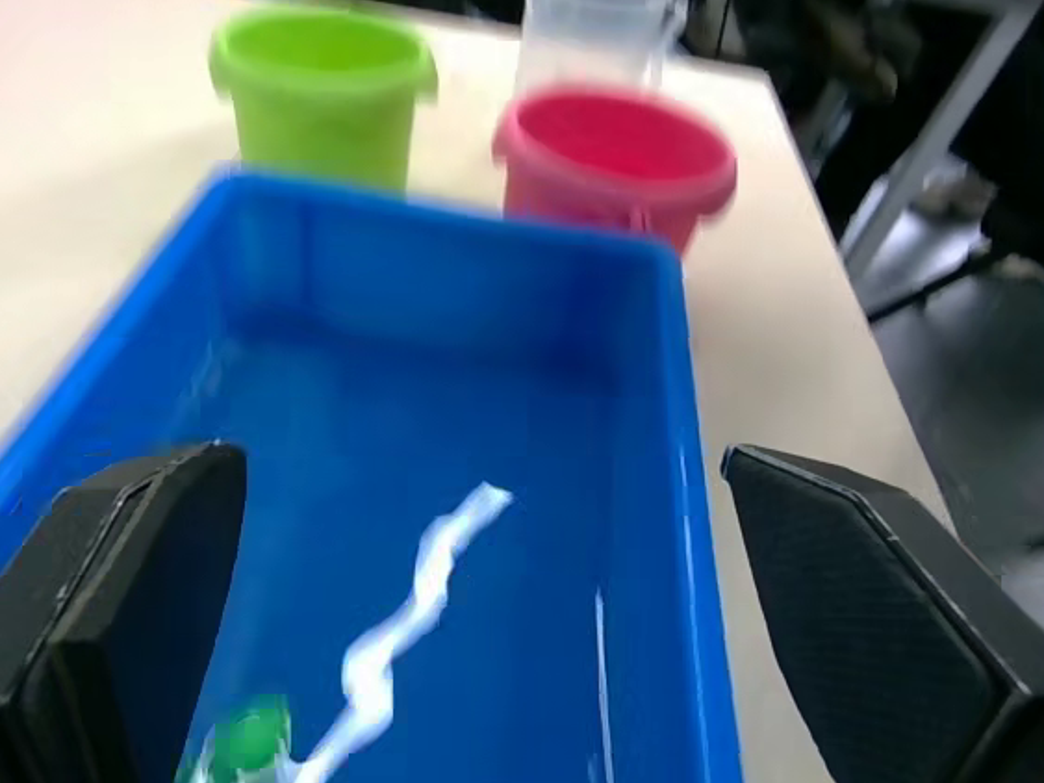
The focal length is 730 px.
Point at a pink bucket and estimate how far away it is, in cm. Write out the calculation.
Position in the image: (592, 180)
Opposite edges: (496, 136), (733, 190)
Size in pixels = sqrt((733 - 496)^2 + (190 - 136)^2) = 243 px
Real size: about 11.7 cm
Depth = focal length * real size / size in pixels = 730 * 11.7 / 243 = 35.1 cm
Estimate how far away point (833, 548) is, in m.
0.075
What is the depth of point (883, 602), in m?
0.068
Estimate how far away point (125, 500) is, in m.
0.071
